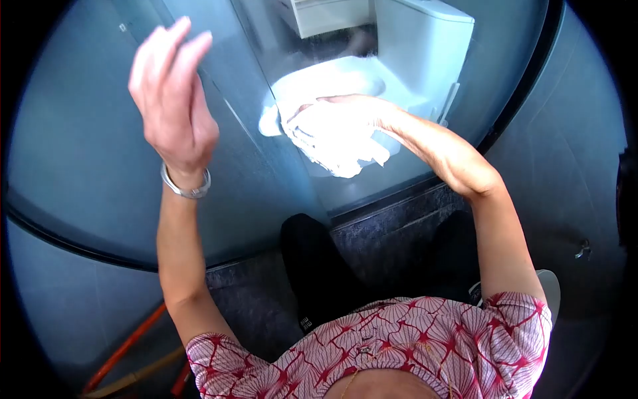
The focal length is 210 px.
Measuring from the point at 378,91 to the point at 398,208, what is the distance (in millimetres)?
487

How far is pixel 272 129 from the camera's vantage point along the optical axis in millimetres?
267

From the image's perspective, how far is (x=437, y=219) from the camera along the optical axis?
76.2cm

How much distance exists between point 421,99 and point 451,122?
0.802 ft

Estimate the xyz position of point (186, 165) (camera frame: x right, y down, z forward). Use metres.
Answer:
(-0.112, -0.029, 0.145)

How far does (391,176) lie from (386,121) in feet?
1.892

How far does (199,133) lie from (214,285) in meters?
0.900

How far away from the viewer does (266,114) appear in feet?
0.814

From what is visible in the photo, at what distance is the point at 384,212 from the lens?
2.652 feet

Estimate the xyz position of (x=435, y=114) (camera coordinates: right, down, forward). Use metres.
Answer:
(0.502, -0.372, 0.736)

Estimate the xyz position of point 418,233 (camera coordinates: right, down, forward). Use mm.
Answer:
(405, 140, 764)

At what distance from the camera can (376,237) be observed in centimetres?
79.9

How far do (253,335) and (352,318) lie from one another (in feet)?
2.199

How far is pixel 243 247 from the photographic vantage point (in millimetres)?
749

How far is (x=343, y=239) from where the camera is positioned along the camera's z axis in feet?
2.667

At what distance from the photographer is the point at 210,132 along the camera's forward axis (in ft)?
0.465

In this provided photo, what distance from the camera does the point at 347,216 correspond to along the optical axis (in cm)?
80.5
